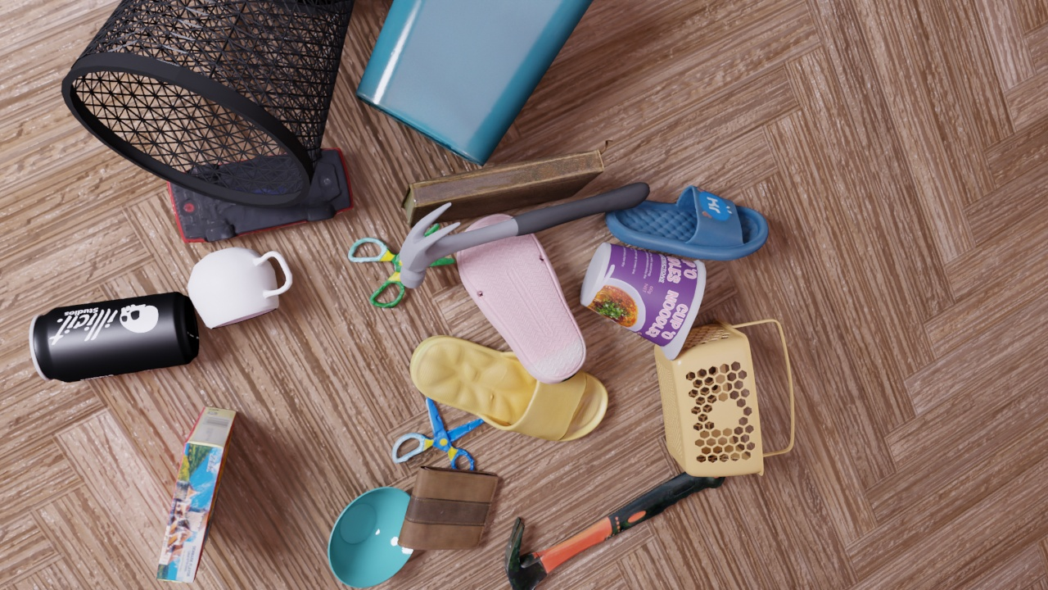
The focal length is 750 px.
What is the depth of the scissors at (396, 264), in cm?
88.8
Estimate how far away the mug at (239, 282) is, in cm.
81.0
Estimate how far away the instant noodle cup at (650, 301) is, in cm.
92.7
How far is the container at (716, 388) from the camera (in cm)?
96.9
